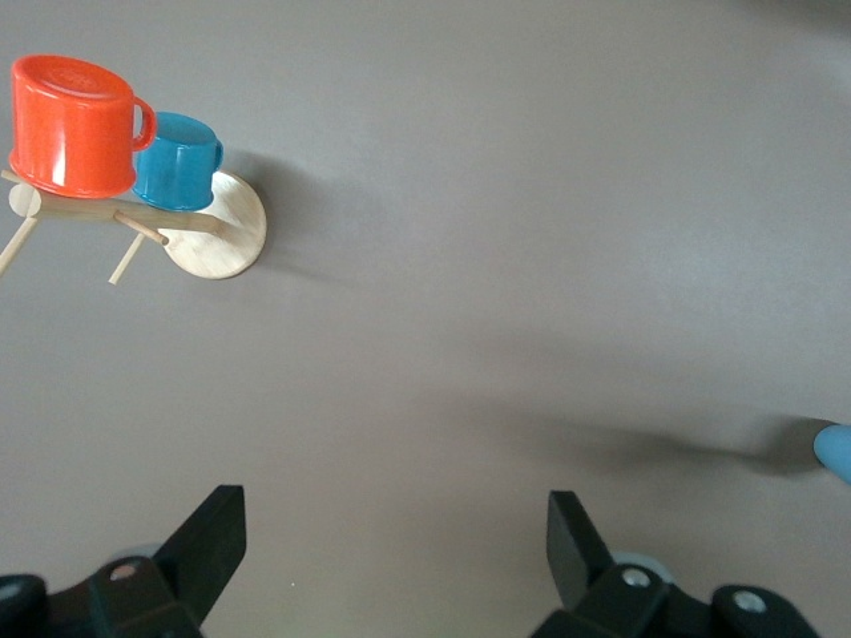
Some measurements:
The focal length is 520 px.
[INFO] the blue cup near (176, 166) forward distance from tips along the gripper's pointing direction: 32.2cm
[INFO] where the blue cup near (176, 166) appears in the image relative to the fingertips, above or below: Above
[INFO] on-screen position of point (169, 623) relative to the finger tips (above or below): Below
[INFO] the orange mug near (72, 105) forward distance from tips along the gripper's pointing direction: 17.7cm
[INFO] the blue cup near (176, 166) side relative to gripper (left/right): Left
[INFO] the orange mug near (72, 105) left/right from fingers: 21.7cm left
